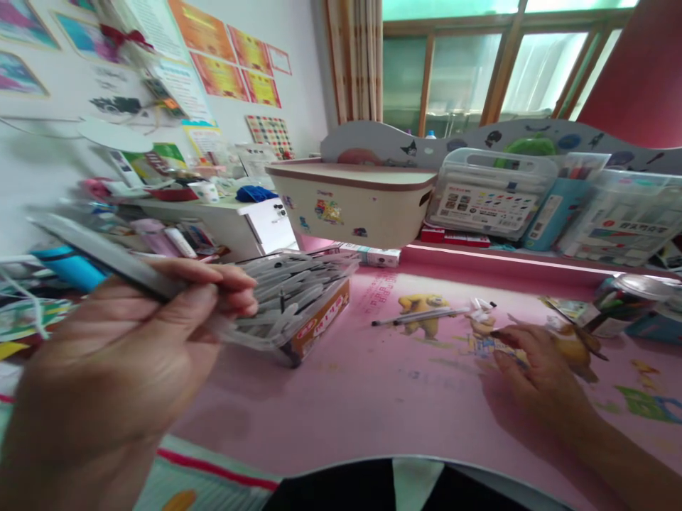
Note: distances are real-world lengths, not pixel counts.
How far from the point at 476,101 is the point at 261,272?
2.69 metres

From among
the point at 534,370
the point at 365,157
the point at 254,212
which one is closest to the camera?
the point at 534,370

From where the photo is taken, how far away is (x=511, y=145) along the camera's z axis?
285 millimetres

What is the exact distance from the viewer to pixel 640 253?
0.678ft

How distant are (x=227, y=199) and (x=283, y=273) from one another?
33.30 inches

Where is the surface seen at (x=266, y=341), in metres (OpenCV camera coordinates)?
(-0.069, 0.114, 0.249)

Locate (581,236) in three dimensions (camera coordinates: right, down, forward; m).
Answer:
(0.335, -0.036, 0.234)

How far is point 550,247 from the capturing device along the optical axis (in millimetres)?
287

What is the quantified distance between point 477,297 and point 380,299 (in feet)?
0.64

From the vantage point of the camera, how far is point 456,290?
42.4 centimetres

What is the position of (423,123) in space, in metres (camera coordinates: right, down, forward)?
(0.773, -1.675, 1.941)

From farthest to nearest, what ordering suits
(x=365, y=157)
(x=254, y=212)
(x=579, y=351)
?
(x=254, y=212) → (x=365, y=157) → (x=579, y=351)

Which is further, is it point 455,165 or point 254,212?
point 254,212

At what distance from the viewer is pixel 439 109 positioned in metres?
1.83

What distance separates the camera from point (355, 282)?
49.0 centimetres

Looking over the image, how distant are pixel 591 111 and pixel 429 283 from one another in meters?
2.33

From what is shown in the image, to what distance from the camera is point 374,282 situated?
0.48 m

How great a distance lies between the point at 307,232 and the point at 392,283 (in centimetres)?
22.7

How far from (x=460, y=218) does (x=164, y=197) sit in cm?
103.6

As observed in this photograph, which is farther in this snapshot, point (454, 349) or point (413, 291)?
point (413, 291)

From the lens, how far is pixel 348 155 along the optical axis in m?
0.44

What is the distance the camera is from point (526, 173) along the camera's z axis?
0.25 metres

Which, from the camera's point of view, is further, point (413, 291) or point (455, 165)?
point (413, 291)
